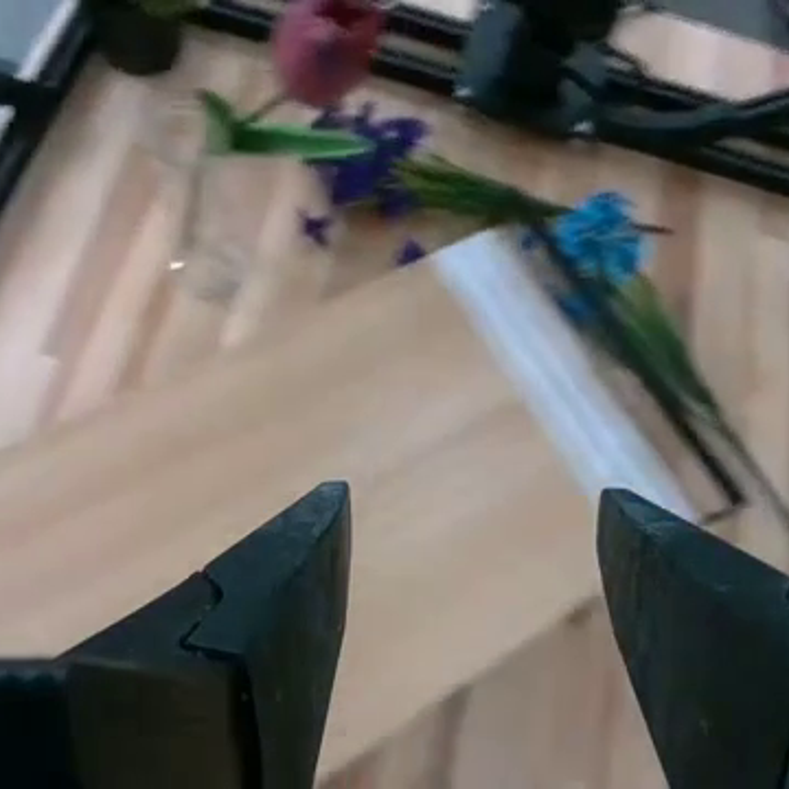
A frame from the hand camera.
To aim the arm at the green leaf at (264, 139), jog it 87 mm left and 57 mm up.
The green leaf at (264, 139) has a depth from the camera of 345 mm.
